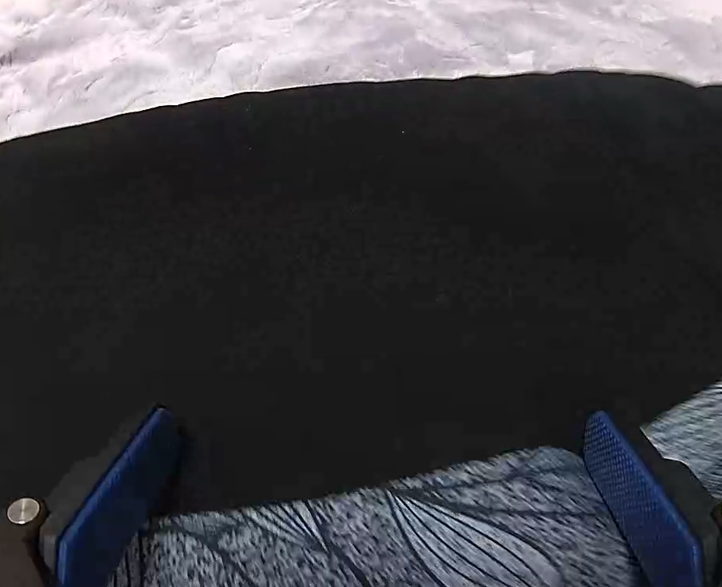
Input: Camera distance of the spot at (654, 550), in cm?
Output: I'd estimate 6.8 centimeters.
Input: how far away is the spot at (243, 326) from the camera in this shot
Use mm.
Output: Its depth is about 119 millimeters.
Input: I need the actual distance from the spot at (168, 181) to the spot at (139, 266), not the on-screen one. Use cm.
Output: About 3.0 centimeters, straight-line.
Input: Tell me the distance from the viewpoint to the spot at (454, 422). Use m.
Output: 0.110 meters.
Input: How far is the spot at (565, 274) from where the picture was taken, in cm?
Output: Roughly 12.3 centimeters from the viewpoint.
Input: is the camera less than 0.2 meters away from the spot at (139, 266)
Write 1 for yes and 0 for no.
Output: 1
